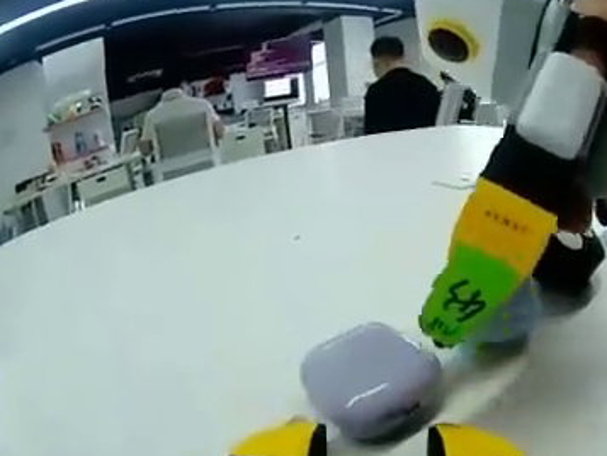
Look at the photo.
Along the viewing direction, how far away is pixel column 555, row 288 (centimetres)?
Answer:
17.8 cm.
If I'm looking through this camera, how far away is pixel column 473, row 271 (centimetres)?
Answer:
9.4 cm.
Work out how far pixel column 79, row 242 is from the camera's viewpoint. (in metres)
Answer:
0.461 m.
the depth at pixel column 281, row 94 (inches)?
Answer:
119.2 in.
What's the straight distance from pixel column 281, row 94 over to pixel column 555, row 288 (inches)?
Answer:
122.7 in.
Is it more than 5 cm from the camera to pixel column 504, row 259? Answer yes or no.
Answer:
Yes.
